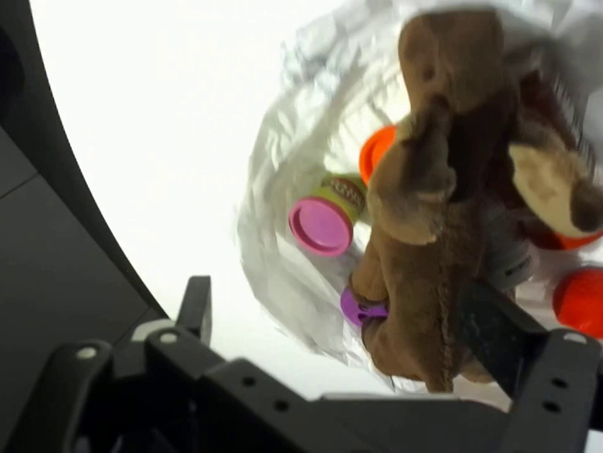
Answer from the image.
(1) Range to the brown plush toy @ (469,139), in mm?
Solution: about 205 millimetres
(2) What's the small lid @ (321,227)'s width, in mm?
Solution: about 50 millimetres
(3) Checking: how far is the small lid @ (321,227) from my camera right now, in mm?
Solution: about 347 millimetres
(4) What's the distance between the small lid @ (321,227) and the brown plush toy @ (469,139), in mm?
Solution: about 154 millimetres
